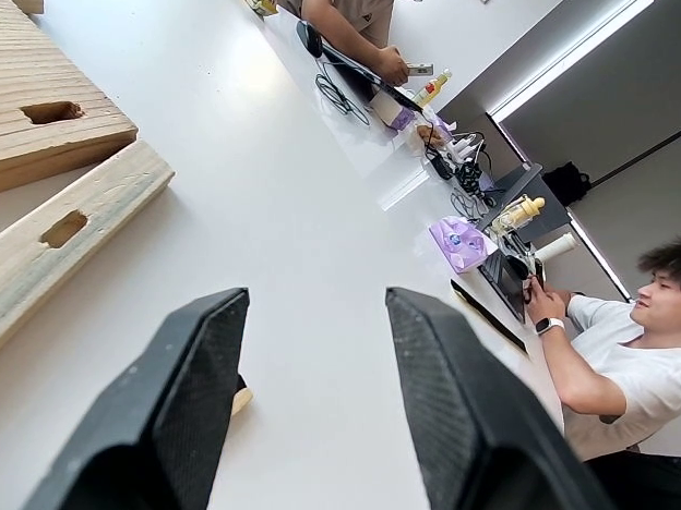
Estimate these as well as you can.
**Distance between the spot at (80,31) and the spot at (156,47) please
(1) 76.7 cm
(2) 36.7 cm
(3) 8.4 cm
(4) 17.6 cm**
(3)

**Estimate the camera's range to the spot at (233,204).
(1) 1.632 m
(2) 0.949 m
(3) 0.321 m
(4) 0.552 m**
(3)

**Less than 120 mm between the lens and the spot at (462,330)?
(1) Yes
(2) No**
(1)

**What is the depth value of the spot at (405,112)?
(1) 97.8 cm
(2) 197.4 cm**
(1)

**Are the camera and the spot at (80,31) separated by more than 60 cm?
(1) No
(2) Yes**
(1)

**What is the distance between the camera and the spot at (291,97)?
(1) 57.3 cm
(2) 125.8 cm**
(1)

